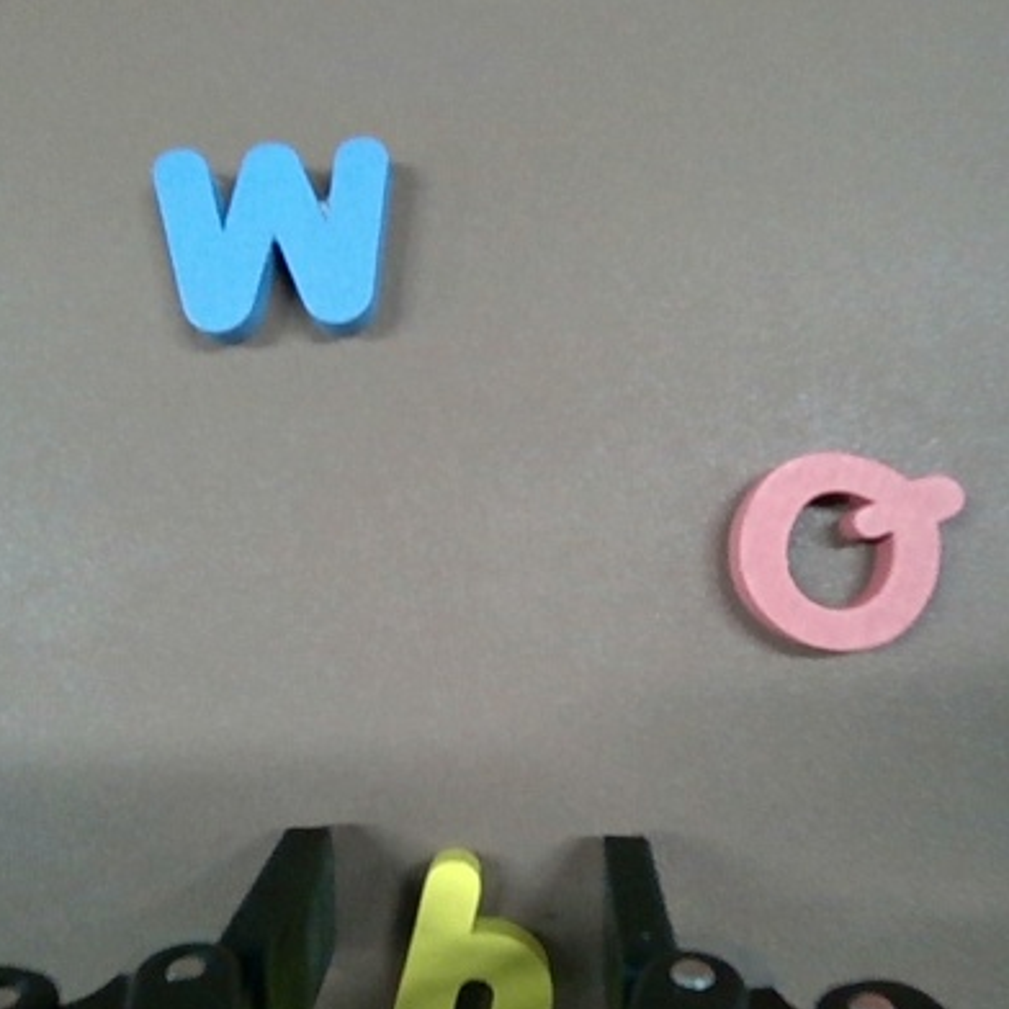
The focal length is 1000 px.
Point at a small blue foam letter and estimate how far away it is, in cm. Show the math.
Location: (328, 240)
Endpoints: (168, 248), (384, 233)
Size in pixels = √((384 − 168)² + (248 − 233)²) = 217 px
True size ≈ 3.5 cm
Distance = focal length × true size ÷ size in pixels = 1000 × 3.5 ÷ 217 = 16.1 cm
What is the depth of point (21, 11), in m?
0.173
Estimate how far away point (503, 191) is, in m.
0.172
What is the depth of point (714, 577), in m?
0.166
